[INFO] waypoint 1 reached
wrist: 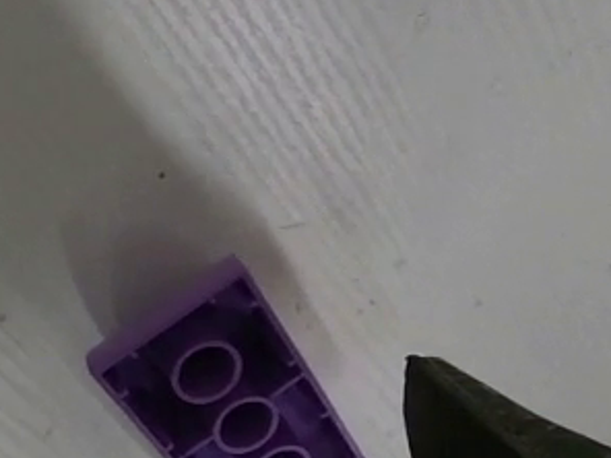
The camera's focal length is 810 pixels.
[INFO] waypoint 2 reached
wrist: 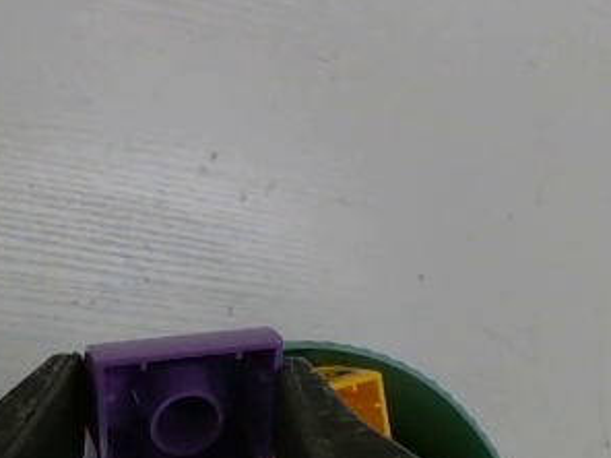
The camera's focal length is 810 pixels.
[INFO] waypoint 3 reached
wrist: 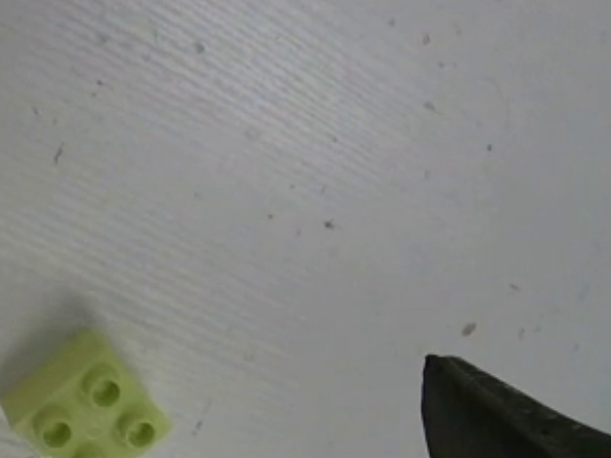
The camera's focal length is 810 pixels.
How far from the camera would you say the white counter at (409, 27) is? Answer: I'd say 24.9 centimetres.
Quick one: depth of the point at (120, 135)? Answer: It's 21.1 centimetres away.
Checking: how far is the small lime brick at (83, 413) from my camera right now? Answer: Maybe 19.9 centimetres.
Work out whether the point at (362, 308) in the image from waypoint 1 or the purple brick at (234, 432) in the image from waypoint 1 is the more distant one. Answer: The point at (362, 308) in the image from waypoint 1 sits farther back.
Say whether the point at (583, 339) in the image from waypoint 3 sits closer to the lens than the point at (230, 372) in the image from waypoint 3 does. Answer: No
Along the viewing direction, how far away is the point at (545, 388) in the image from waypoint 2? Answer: Maybe 36.7 centimetres.
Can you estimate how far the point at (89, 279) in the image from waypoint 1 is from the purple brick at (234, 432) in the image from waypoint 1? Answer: I get 4.0 centimetres.
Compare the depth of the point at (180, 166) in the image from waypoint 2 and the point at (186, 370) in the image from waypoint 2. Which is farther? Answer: Probably the point at (180, 166) in the image from waypoint 2.
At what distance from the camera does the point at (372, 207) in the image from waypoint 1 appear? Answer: Its depth is about 16.9 centimetres.
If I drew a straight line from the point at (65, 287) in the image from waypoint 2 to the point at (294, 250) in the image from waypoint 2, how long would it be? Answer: Roughly 9.1 centimetres.
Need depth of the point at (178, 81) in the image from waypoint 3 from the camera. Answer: I'd estimate 21.6 centimetres.
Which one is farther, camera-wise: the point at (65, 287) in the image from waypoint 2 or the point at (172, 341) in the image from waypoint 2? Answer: The point at (65, 287) in the image from waypoint 2 sits farther back.
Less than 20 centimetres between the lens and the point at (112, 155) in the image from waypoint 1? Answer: Yes
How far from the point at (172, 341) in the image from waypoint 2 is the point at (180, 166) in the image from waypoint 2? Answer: Roughly 17.5 centimetres.
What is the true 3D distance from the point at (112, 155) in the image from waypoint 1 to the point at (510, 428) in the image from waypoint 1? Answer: About 7.8 centimetres.
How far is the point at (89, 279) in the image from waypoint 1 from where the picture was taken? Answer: It's roughly 14.7 centimetres from the lens.
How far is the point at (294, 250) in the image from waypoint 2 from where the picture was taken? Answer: Approximately 31.7 centimetres.
